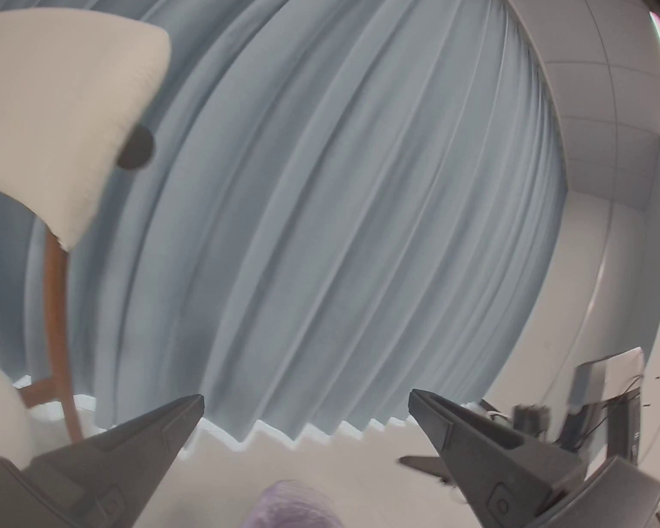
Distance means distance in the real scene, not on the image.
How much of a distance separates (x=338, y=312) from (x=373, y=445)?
74.9cm

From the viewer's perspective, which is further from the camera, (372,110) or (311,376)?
(311,376)

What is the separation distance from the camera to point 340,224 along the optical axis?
0.52m

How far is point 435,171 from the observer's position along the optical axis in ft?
2.03

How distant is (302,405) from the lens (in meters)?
0.64

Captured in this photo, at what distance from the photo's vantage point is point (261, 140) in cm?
43.0

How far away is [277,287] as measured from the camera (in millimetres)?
527

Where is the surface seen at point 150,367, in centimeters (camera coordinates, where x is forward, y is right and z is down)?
(36.8, -40.1, 22.8)

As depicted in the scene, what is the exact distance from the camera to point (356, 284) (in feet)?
2.09

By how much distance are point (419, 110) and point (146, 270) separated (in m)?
0.85

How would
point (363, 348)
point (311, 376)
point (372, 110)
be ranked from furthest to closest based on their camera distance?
point (363, 348)
point (311, 376)
point (372, 110)

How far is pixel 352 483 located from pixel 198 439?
571mm

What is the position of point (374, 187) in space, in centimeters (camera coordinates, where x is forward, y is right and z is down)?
(51.6, 10.6, -18.1)

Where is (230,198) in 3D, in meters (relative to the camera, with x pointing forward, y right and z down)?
(0.430, -0.205, -0.140)

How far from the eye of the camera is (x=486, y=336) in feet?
4.17

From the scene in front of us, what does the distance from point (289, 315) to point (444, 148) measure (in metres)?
0.67

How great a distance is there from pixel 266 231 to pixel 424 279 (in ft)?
1.79

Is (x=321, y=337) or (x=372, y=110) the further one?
(x=321, y=337)

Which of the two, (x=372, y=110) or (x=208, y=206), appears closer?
(x=208, y=206)

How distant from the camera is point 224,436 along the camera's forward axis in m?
0.55

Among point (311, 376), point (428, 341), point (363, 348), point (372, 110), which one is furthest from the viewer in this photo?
point (428, 341)

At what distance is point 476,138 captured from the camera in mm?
694

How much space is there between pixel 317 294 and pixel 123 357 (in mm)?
447
